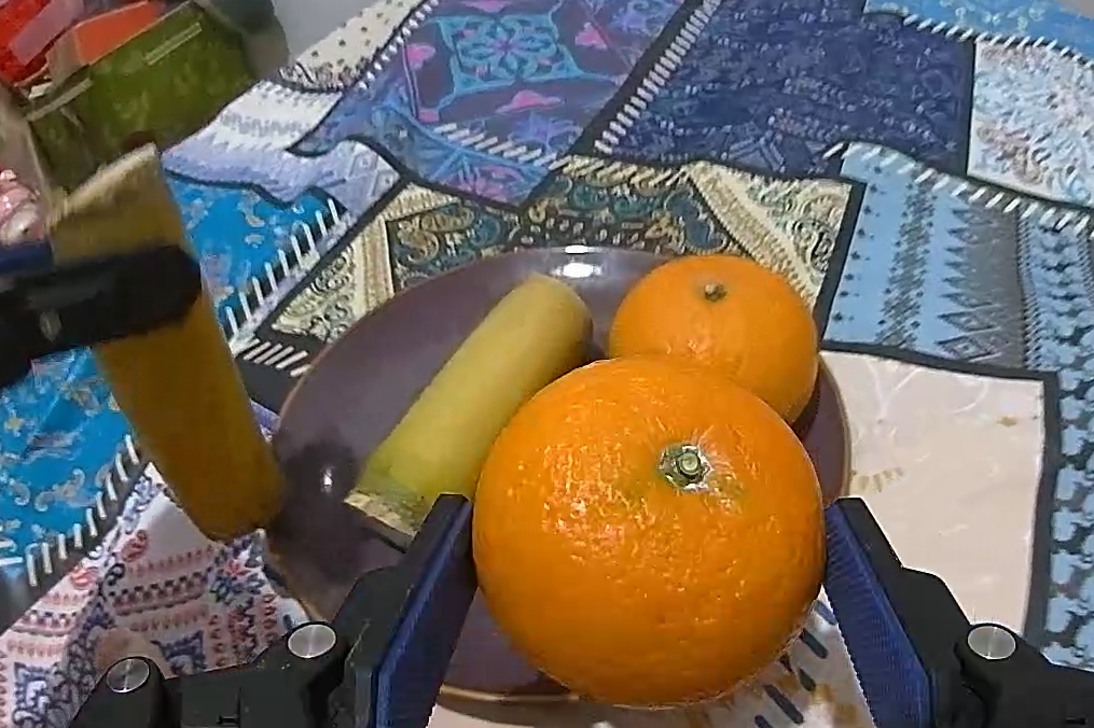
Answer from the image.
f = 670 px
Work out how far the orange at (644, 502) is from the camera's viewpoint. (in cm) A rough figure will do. 10
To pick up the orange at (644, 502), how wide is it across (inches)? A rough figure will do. 2
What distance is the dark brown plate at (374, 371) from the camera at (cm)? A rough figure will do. 24
